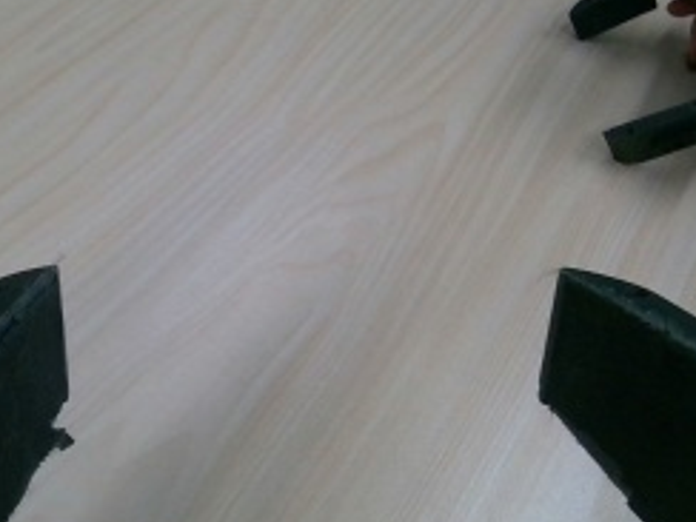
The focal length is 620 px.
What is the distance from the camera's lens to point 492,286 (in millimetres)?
276

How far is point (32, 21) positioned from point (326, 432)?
256mm

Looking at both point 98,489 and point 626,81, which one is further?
point 626,81

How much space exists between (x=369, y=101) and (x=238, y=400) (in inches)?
6.77

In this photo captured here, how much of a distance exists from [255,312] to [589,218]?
16.6cm

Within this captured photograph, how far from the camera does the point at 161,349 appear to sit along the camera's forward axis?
227 mm

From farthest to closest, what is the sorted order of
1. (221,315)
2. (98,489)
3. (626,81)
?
(626,81), (221,315), (98,489)

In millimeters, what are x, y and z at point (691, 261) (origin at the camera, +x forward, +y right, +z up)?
(308, 154, 0)

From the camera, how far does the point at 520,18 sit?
38.2 centimetres

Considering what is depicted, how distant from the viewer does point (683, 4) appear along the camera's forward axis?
0.370 m

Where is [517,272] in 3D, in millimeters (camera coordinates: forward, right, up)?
(283, 72, -5)

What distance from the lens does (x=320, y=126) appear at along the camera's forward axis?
0.304 m

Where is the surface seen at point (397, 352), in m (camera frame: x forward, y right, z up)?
(0.249, 0.018, -0.036)

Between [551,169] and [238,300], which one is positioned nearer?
[238,300]

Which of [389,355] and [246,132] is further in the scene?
[246,132]

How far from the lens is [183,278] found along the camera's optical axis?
245 millimetres

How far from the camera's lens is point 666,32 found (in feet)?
1.310

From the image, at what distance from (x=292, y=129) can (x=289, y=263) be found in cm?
7.6

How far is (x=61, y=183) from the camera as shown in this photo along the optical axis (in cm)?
25.4

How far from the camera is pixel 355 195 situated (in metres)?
0.286

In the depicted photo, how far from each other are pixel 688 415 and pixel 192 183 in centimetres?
22.7

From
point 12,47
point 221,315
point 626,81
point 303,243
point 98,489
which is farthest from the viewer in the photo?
point 626,81

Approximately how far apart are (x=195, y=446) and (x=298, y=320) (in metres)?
0.063
